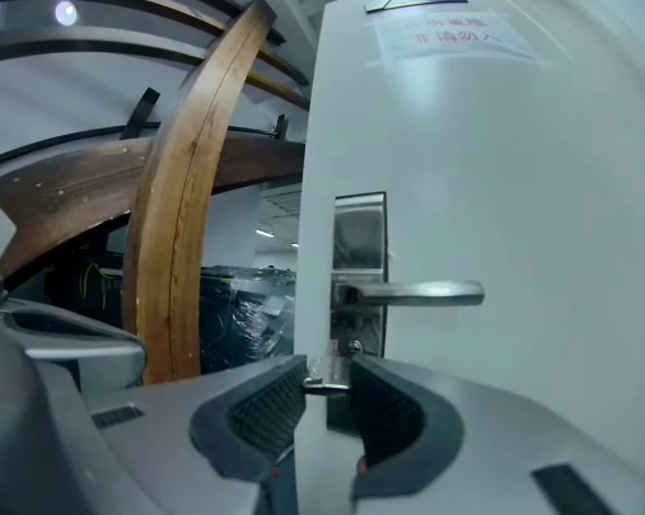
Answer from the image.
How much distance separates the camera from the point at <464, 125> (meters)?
~0.186 m
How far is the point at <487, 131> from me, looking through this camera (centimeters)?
~17.2 cm
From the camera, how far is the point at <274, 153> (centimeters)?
~89.9 cm
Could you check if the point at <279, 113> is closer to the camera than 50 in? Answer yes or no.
No
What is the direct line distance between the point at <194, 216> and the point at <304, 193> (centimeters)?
~30.1 cm
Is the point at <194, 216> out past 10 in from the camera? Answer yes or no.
Yes
